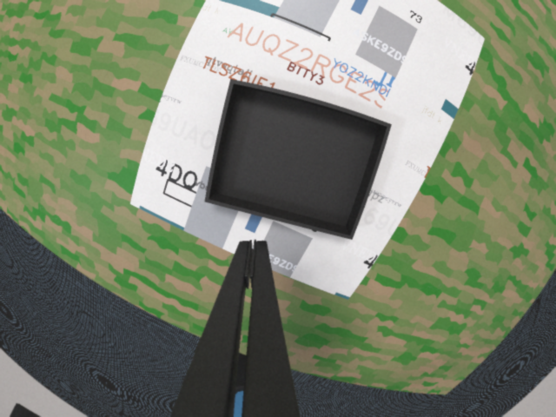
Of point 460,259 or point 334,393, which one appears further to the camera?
point 334,393

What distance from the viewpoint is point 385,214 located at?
24.0cm

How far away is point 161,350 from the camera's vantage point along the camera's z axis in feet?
4.782

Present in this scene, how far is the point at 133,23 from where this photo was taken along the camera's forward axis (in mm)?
188

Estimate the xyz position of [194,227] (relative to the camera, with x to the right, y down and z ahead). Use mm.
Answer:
(-84, 19, 253)

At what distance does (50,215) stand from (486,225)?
547 mm

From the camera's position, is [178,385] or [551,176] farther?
[178,385]

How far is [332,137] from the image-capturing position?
217mm

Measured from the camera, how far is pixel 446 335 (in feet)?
0.964

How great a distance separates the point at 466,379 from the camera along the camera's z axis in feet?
4.981

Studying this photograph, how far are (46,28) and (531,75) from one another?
0.589 m

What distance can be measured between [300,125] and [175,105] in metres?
0.115

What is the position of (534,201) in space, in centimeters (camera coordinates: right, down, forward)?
(32.9, -0.9, 22.4)

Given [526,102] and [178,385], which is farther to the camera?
[178,385]

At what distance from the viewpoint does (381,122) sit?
0.190 metres

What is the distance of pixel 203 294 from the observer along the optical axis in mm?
281

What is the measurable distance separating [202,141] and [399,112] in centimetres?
17.9
